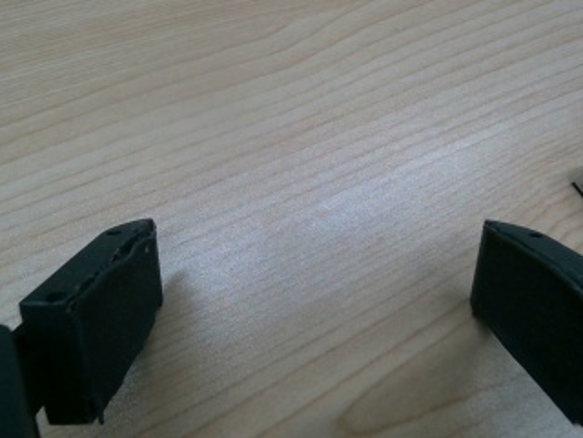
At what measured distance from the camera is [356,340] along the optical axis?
9.8cm

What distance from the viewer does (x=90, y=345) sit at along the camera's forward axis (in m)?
0.062

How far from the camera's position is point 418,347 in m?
0.098

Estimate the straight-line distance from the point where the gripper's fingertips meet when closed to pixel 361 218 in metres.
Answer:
0.017

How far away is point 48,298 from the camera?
0.193ft

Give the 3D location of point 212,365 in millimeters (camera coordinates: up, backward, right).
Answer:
(-35, -94, -19)

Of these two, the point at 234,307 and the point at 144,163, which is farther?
the point at 144,163

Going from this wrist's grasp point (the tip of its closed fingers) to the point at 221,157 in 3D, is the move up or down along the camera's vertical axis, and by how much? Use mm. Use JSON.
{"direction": "up", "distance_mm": 27}

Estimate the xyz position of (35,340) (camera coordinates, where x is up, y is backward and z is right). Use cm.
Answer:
(-1.9, -5.9, -3.9)

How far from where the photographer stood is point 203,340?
0.318 feet

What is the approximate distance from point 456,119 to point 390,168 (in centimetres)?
3.2

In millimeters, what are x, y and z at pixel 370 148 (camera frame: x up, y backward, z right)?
(22, -126, 25)

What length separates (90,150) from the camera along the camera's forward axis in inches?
4.84

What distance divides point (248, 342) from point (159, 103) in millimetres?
86

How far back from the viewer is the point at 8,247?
10.7 centimetres

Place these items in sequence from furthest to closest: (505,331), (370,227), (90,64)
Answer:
(90,64) > (370,227) > (505,331)

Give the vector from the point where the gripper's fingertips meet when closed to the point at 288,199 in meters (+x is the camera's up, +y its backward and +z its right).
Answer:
(0.013, -0.003, -0.006)

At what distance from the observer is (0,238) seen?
0.354ft

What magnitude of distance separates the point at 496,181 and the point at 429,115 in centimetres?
3.1

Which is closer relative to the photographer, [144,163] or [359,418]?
[359,418]

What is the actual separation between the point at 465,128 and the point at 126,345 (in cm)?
11.8

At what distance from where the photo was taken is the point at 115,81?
0.138 meters

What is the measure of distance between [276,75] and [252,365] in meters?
0.098

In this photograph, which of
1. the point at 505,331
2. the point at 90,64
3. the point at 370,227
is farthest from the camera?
the point at 90,64

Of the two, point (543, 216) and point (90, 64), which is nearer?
point (543, 216)

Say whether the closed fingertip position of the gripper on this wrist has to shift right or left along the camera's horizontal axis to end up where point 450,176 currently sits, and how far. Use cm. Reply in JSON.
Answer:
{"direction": "right", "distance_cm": 4.3}

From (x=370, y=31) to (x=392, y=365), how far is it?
122mm
